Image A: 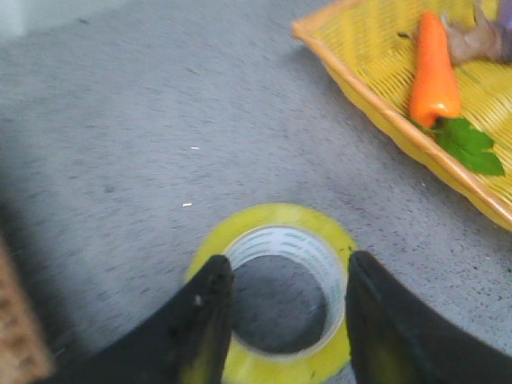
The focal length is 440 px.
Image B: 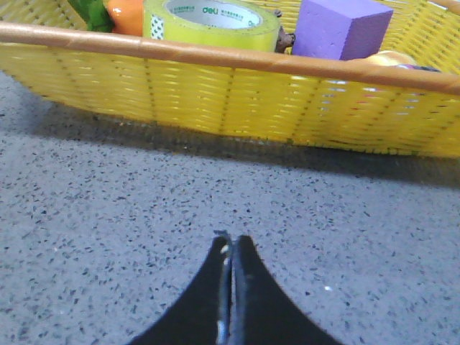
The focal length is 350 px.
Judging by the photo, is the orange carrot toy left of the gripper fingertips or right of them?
left
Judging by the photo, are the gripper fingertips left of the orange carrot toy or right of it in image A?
left
